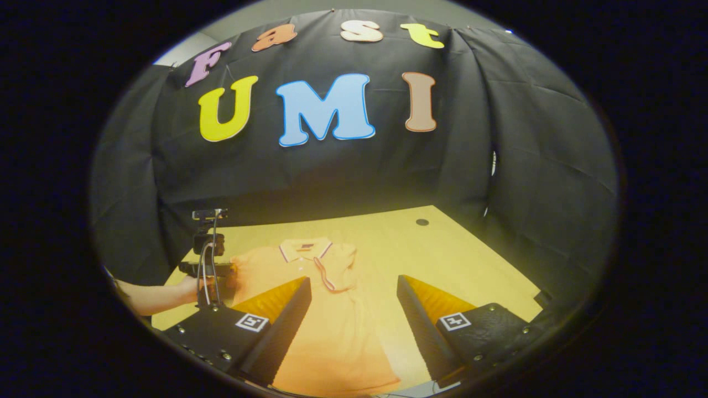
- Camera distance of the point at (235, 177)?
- 57.8 centimetres
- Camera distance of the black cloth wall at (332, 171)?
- 63.7 centimetres
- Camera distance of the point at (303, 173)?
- 62.0 centimetres
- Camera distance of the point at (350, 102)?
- 52.9 centimetres
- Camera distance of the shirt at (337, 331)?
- 25.1 centimetres
